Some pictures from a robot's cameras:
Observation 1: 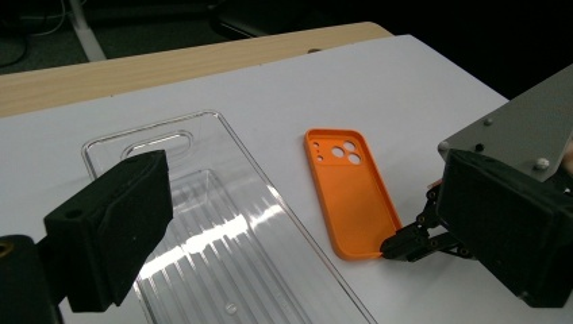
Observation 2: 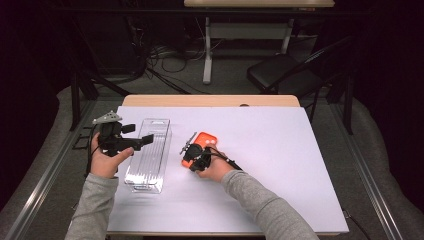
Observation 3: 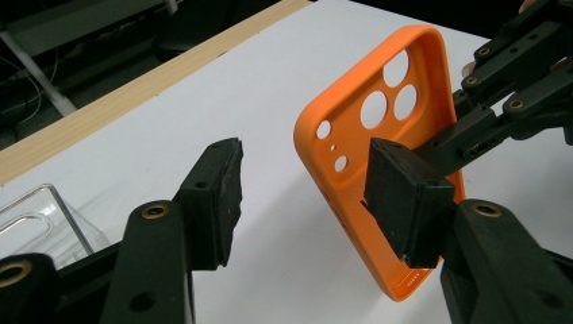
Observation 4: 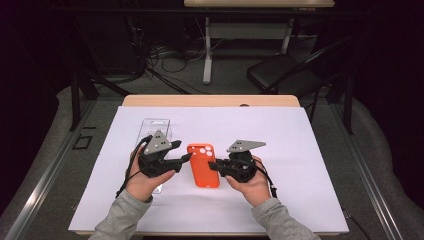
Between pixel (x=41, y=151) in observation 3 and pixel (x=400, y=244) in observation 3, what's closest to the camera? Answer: pixel (x=400, y=244) in observation 3
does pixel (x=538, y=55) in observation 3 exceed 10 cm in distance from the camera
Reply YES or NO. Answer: YES
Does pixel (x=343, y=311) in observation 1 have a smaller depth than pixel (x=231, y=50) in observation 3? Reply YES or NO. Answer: YES
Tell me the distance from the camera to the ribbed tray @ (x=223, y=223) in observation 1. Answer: 25.6 cm
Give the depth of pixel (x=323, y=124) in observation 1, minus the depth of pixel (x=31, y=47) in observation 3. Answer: -90.5 cm
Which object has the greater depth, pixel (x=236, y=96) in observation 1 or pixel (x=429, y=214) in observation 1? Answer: pixel (x=236, y=96) in observation 1
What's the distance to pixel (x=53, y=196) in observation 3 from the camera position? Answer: 21.7 cm
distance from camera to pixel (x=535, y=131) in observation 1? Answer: 15.8 cm
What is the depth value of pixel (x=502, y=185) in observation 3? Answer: 28.2 cm
